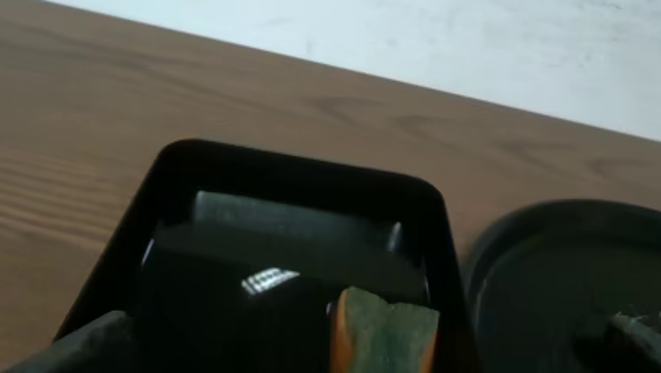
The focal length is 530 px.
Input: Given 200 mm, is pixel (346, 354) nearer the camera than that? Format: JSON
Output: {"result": false}
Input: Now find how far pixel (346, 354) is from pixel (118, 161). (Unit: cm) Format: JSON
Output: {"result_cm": 23.1}
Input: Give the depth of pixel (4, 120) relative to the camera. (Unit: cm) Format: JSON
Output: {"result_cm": 40.5}
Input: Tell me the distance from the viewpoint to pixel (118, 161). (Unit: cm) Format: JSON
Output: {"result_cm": 39.1}
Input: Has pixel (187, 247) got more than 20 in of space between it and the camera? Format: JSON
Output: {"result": false}
